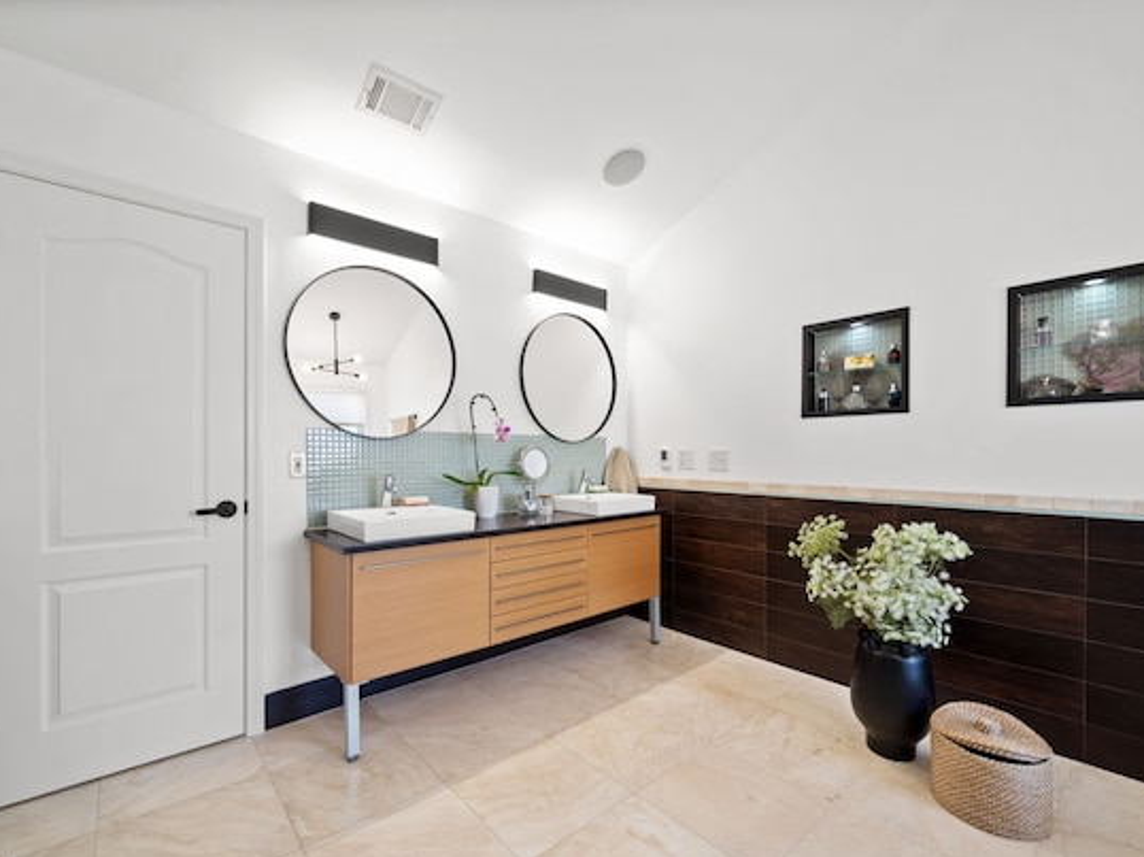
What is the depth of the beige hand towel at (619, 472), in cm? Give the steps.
Endpoints: (621, 446), (621, 492)
Actual size ≈ 31.6 cm
Size in pixels = 492 − 446 = 46 px
Focal length ≈ 520 px
Distance from the camera = focal length × actual size ÷ size in pixels = 520 × 31.6 ÷ 46 = 357.2 cm
